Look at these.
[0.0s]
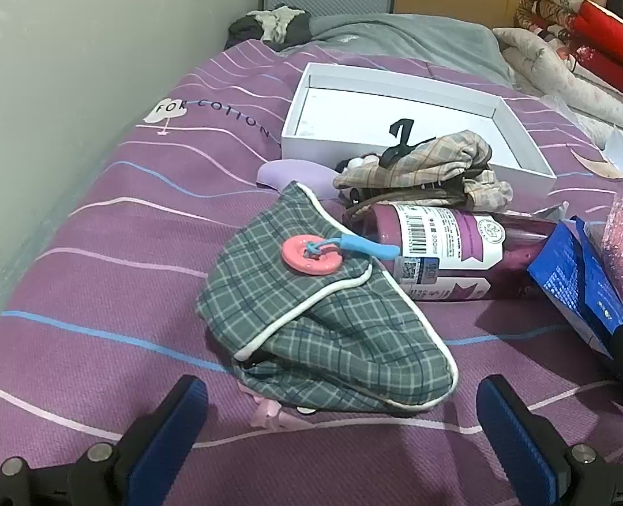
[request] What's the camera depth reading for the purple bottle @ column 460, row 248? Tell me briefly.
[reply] 176 mm.
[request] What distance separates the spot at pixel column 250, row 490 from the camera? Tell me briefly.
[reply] Around 103 mm.
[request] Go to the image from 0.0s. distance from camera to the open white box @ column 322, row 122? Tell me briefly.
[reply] 377 mm.
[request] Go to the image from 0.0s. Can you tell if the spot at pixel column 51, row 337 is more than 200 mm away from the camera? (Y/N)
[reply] N
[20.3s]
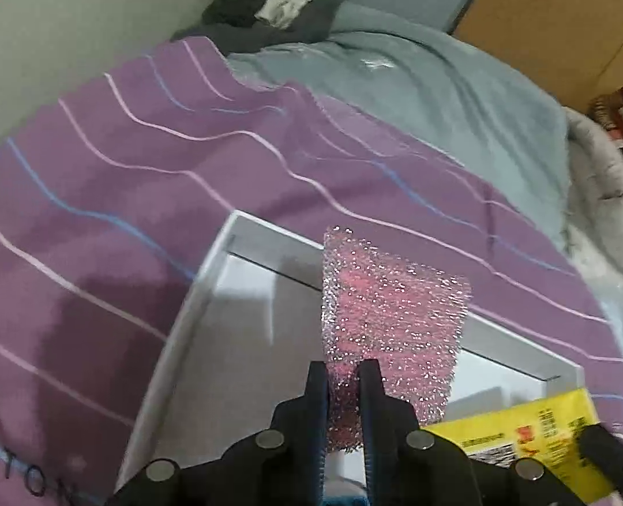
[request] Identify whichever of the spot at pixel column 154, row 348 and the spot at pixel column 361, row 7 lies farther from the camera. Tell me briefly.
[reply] Looks like the spot at pixel column 361, row 7.
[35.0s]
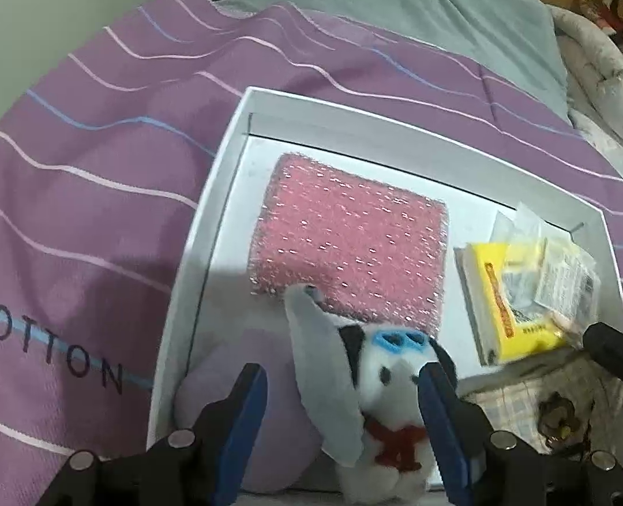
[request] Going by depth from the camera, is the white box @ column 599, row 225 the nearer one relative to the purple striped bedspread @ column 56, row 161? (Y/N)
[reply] N
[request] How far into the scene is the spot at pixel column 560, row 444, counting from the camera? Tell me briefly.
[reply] About 120 mm.
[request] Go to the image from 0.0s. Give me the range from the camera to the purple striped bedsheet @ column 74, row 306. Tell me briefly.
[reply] Around 144 mm.
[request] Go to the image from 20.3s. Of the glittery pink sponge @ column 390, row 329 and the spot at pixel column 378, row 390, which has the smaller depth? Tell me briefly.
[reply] The spot at pixel column 378, row 390 is closer.
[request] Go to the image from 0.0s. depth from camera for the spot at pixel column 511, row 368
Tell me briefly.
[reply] It's 144 mm away.
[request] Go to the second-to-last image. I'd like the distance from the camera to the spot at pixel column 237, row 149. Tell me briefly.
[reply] 194 mm.
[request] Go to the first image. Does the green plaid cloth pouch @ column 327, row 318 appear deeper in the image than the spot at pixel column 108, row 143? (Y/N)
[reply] N
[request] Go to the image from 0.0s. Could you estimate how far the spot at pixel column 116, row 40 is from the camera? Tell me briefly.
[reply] Depth: 403 mm.
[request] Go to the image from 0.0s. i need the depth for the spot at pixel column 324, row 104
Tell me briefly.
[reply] 405 mm.
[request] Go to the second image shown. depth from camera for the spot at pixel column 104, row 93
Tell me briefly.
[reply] It's about 193 mm away.
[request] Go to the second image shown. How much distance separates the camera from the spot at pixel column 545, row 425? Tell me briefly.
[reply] Estimated at 134 mm.
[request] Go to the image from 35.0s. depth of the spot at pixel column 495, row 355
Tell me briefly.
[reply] Its depth is about 160 mm.
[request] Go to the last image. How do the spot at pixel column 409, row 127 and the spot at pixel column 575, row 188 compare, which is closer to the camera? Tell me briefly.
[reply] the spot at pixel column 409, row 127
